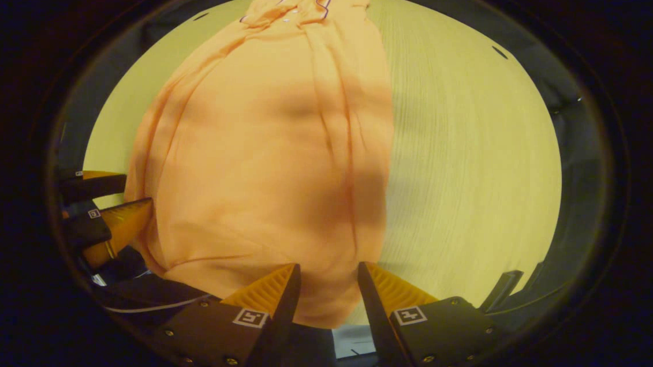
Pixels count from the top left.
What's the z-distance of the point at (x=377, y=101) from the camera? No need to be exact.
~0.14 metres
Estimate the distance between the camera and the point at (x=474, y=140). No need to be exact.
~0.14 metres
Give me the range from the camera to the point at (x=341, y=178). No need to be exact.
~0.13 metres
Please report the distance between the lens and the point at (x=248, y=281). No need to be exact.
~0.12 metres
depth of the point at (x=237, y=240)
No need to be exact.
~0.12 metres
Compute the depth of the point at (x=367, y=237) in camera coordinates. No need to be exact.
~0.13 metres
